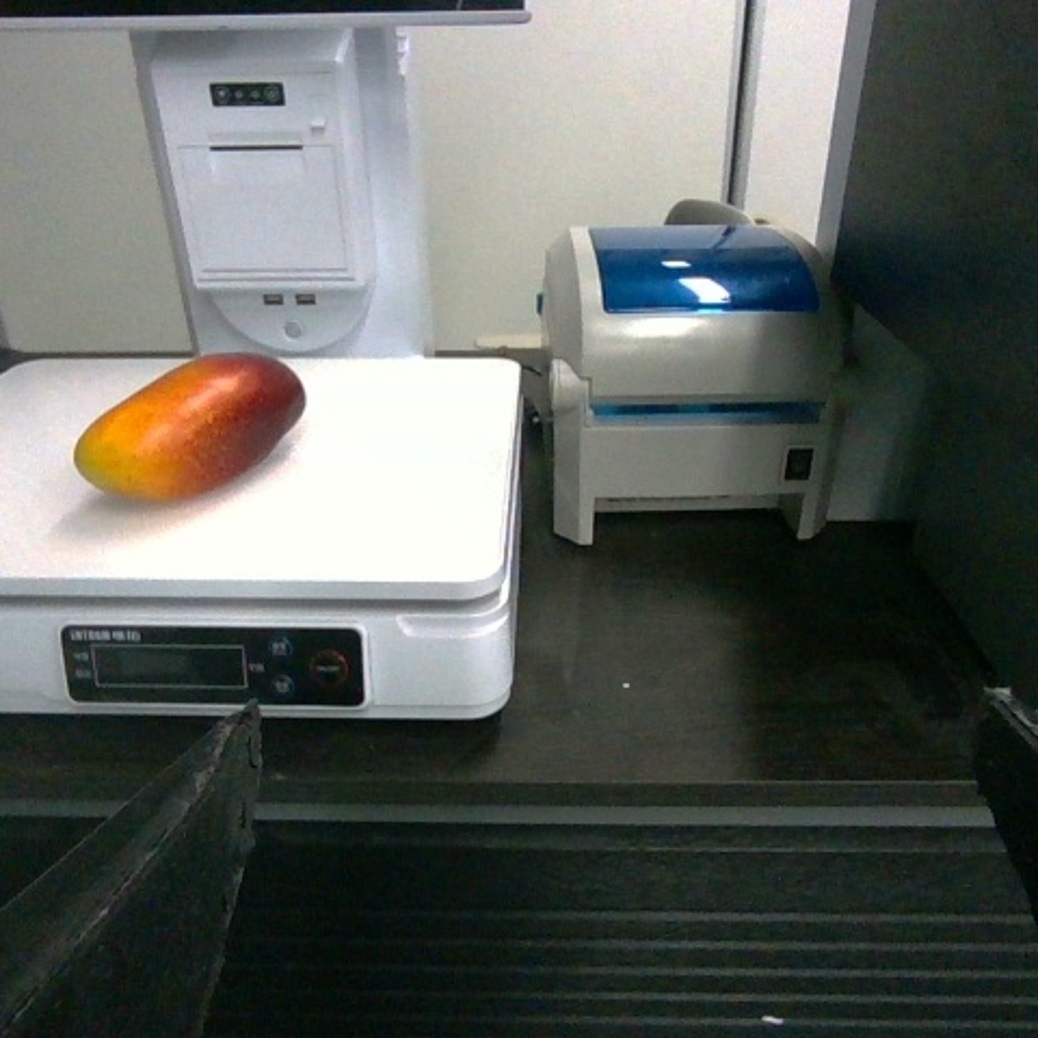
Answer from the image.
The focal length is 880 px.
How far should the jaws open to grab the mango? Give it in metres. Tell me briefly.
I'd put it at 0.056m.
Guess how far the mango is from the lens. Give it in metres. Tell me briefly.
It's 0.408m away.
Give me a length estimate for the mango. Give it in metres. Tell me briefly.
I'd put the mango at 0.111m.
